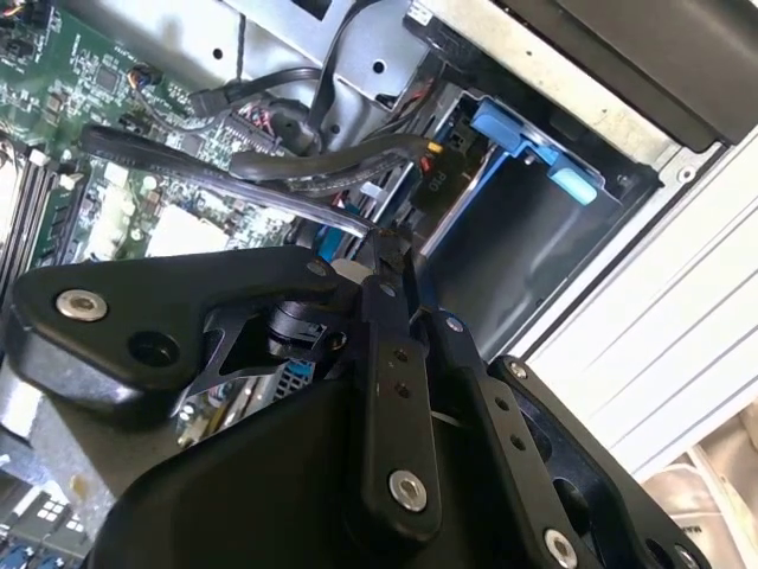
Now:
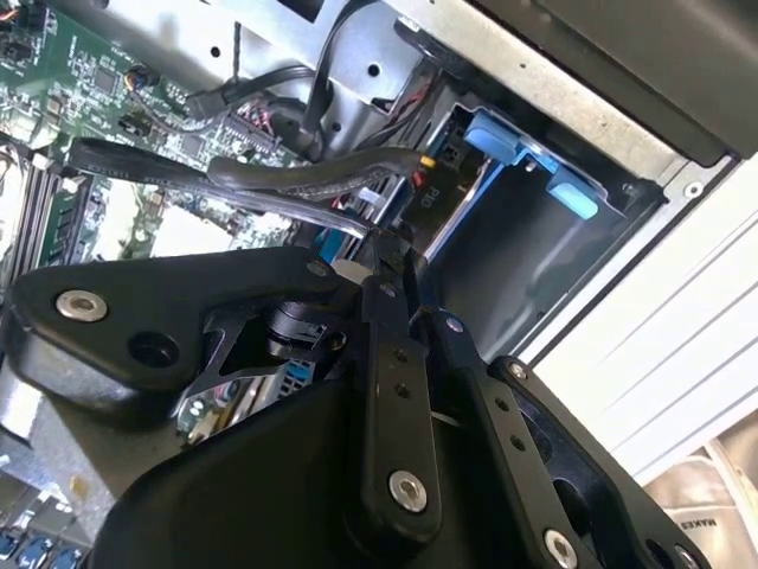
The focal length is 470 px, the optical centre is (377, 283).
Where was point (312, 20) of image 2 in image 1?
[320, 18]
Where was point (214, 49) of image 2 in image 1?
[217, 51]
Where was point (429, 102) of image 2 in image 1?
[430, 100]
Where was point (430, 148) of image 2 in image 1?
[436, 136]
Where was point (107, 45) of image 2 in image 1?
[110, 44]
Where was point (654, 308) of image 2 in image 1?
[641, 311]
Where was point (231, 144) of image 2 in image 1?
[231, 143]
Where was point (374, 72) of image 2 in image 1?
[379, 69]
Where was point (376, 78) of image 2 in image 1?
[380, 75]
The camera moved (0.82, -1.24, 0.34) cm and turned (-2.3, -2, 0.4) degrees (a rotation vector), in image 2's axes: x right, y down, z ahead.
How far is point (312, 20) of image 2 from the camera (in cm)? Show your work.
In image 1: (320, 18)
Lens distortion: small
With the camera's turn undone = (320, 18) rotated by (2.3, 2, -0.4) degrees = (333, -6)
Disparity in y = -6 − 20 = -26 px
Pixels from centre = -6 − 283 = -289 px
Depth = (focal length × move down − pixels from centre × move ahead) ÷ disparity = (470 × (-1.24) − (-289) × 0.34) ÷ (-26) = (-582.8 − (-98.26)) ÷ (-26) = -484.54 ÷ (-26) = 18.6 cm
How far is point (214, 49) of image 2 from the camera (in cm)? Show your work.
In image 1: (217, 51)
Lens distortion: small
With the camera's turn undone = (217, 51) rotated by (2.3, 2, -0.4) degrees = (230, 31)
Disparity in y = 31 − 49 = -18 px
Pixels from centre = 31 − 283 = -252 px
Depth = (focal length × move down − pixels from centre × move ahead) ÷ disparity = (470 × (-1.24) − (-252) × 0.34) ÷ (-18) = (-582.8 − (-85.68)) ÷ (-18) = -497.12 ÷ (-18) = 27.6 cm
